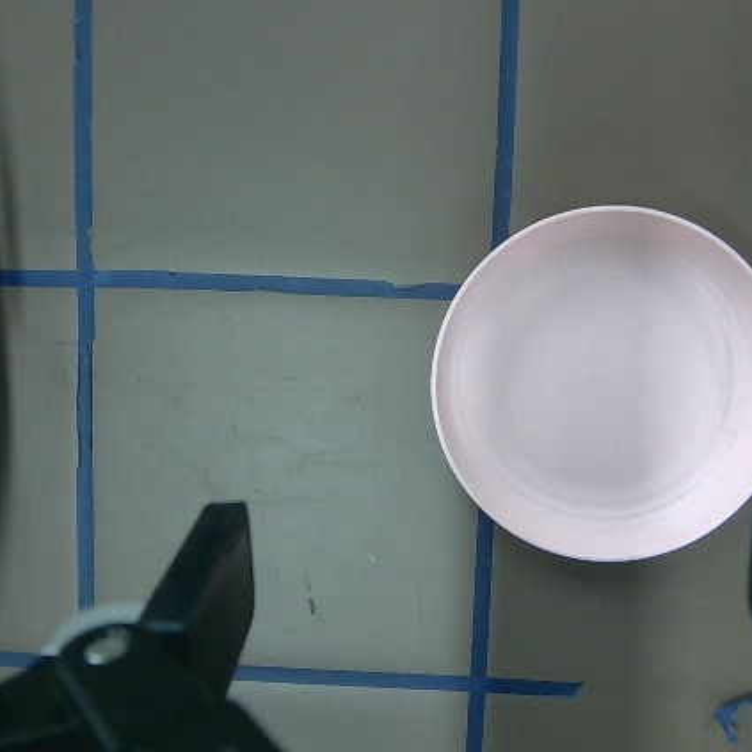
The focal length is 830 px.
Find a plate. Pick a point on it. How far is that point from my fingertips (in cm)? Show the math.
Where the fingertips would meet: pixel (499, 524), depth ≈ 15.9 cm
Plate: pixel (612, 360), depth ≈ 47.0 cm
Ahead = object depth - fingertip depth = 47.0 - 15.9 = 31.1 cm
Right of the fingertips ≈ 8.6 cm
Down from the fingertips ≈ -1.7 cm
Distance = √(ahead² + right² + down²) = √(31.1² + 8.6² + (-1.7)²) = 32.3 cm
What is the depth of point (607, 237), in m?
0.454
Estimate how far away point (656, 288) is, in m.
0.463
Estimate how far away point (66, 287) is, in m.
0.476
